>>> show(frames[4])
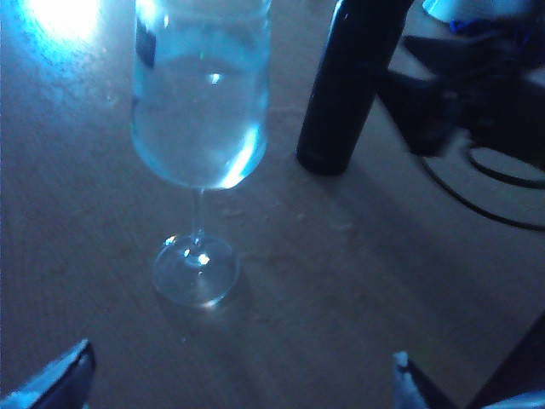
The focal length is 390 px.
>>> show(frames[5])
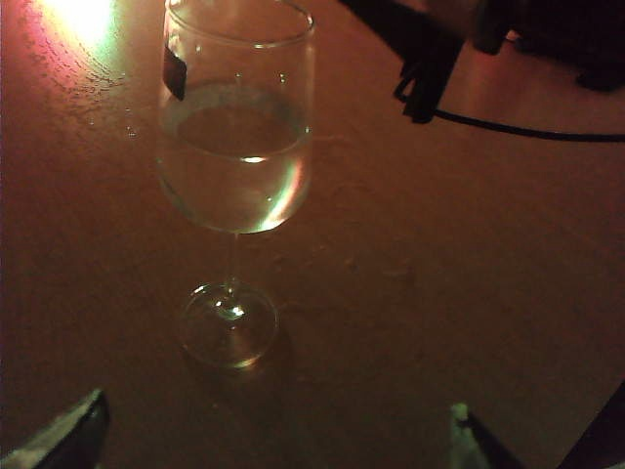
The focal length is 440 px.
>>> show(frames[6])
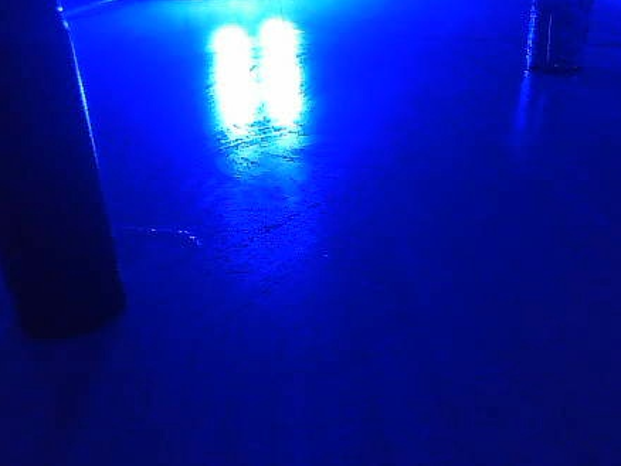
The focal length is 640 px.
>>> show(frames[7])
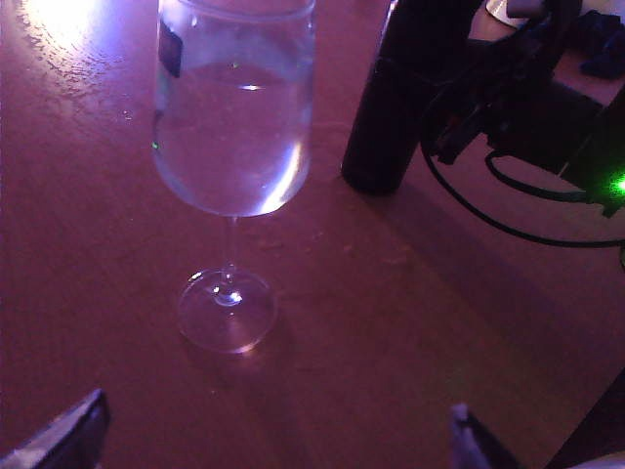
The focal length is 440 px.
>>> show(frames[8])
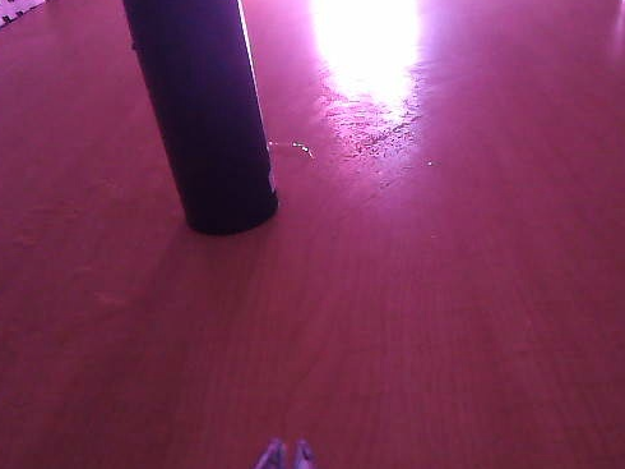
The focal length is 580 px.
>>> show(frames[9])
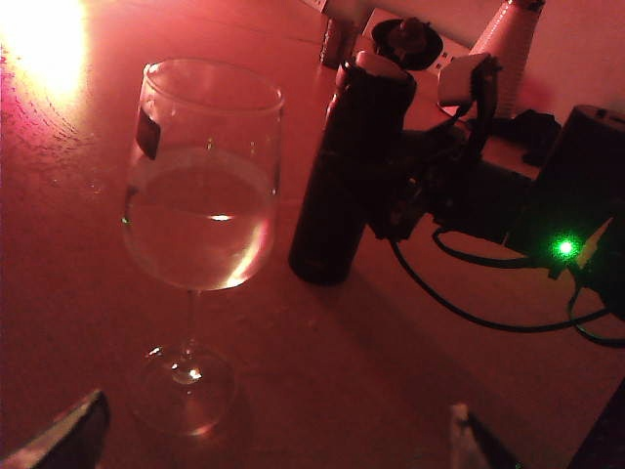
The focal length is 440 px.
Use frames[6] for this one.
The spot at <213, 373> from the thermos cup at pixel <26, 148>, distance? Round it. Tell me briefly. Around 15 centimeters, point to point.
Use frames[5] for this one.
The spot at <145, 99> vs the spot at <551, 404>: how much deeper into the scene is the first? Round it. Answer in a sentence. The spot at <145, 99> is farther by 20 centimeters.
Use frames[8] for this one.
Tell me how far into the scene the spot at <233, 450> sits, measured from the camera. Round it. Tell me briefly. Somewhere near 25 centimeters.
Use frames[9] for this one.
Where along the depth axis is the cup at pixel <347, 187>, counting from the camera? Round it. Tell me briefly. About 37 centimeters from the camera.
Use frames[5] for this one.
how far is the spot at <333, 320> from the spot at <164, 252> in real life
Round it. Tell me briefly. Estimated: 15 centimeters.
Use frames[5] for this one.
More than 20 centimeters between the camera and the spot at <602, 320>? yes
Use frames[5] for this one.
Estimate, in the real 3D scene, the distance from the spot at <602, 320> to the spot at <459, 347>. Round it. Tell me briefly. Looks like 15 centimeters.
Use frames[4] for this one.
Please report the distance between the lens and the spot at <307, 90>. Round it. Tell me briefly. Roughly 58 centimeters from the viewpoint.
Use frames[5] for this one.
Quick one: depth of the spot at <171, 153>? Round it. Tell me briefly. Somewhere near 20 centimeters.
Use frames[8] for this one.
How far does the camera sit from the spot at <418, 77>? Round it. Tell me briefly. 58 centimeters or so.
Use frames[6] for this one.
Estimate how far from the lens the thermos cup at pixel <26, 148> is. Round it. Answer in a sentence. It's 33 centimeters away.
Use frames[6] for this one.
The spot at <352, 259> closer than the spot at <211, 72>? yes
